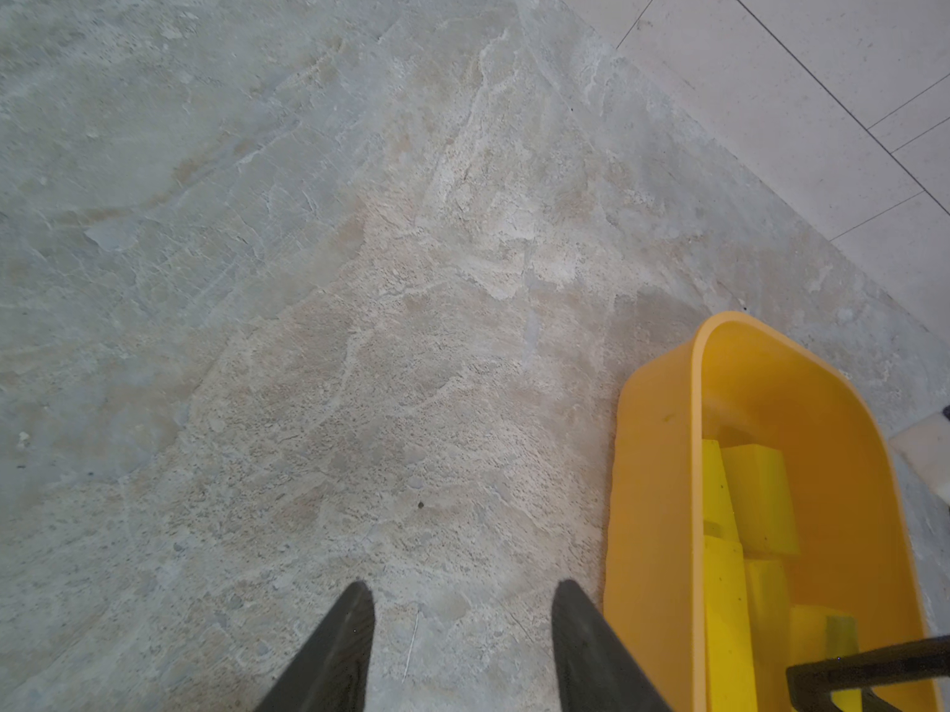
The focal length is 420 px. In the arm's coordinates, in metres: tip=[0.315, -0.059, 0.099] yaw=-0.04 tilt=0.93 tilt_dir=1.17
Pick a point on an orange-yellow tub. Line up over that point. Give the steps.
Orange-yellow tub: pixel (736, 388)
Spot straight below the gripper: (373, 568)
Error right in the picture ≈ 0.222 m
Error up in the picture ≈ 0.093 m
Picture right, in the arm's axes = (cos(yaw), sin(yaw)) = (cos(-0.04), sin(-0.04)) = (0.999, -0.040)
Picture up, in the arm's axes = (-sin(yaw), cos(yaw)) = (0.040, 0.999)
Move = error right · picture right + error up · picture up = 0.222 · (0.999, -0.040) + 0.093 · (0.040, 0.999) = (0.225, 0.084) m
Target = tip + move = (0.315, -0.059) + (0.225, 0.084) = (0.540, 0.025) m
Distance to move = √(0.225² + 0.084²) = 0.240 m
Lined up before moving (within 0.02 m)? 0.240 ≥ 0.02, so no
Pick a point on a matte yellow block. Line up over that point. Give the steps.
Matte yellow block: pixel (756, 473)
Spot straight below the gripper: (373, 568)
Error right in the picture ≈ 0.213 m
Error up in the picture ≈ 0.042 m
Picture right, in the arm's axes = (cos(yaw), sin(yaw)) = (cos(-0.04), sin(-0.04)) = (0.999, -0.040)
Picture up, in the arm's axes = (-sin(yaw), cos(yaw)) = (0.040, 0.999)
Move = error right · picture right + error up · picture up = 0.213 · (0.999, -0.040) + 0.042 · (0.040, 0.999) = (0.214, 0.033) m
Target = tip + move = (0.315, -0.059) + (0.214, 0.033) = (0.529, -0.026) m
Distance to move = √(0.214² + 0.033²) = 0.217 m
Lined up before moving (within 0.02 m)? 0.217 ≥ 0.02, so no
